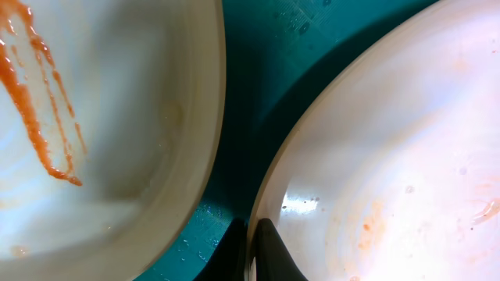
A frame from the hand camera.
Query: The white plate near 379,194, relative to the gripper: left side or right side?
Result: right
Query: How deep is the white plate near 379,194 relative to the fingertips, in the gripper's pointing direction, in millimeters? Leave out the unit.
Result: 6
